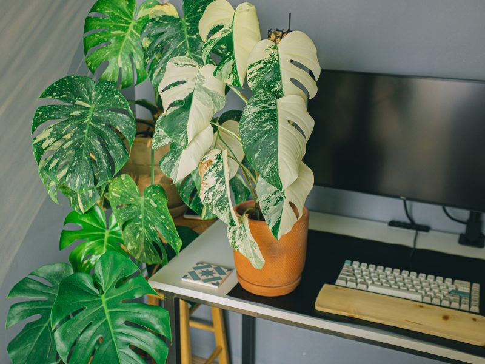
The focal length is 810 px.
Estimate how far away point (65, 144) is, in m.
1.662
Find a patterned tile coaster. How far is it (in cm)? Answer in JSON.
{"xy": [207, 275], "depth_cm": 173.7}
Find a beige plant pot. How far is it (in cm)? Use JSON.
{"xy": [144, 172], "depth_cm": 200.4}
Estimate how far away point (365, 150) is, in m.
1.855
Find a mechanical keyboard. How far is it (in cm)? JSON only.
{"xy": [410, 286], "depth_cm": 167.2}
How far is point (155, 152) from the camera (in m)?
1.979
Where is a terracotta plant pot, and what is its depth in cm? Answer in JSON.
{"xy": [274, 258], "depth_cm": 163.3}
